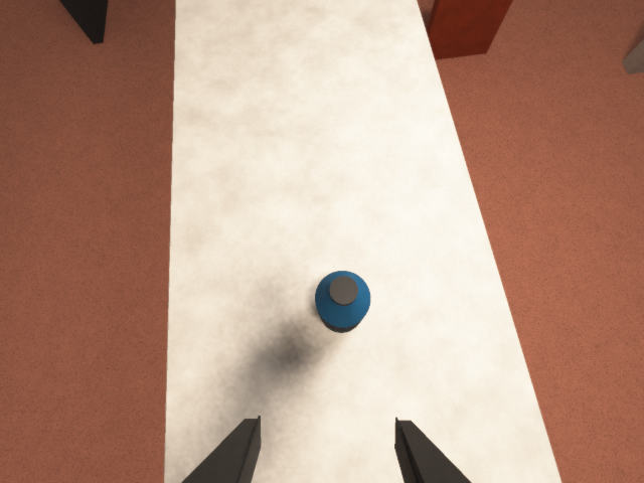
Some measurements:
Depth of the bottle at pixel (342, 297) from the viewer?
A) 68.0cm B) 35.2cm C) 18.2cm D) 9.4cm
B
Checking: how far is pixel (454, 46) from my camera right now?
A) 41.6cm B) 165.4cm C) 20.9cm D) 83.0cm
B
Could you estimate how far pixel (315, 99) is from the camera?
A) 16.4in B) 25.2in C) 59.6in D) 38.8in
B
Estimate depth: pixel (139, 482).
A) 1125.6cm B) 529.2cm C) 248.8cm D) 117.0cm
D
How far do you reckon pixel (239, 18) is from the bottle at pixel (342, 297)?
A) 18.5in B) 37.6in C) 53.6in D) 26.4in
D
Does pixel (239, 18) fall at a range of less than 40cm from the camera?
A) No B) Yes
A
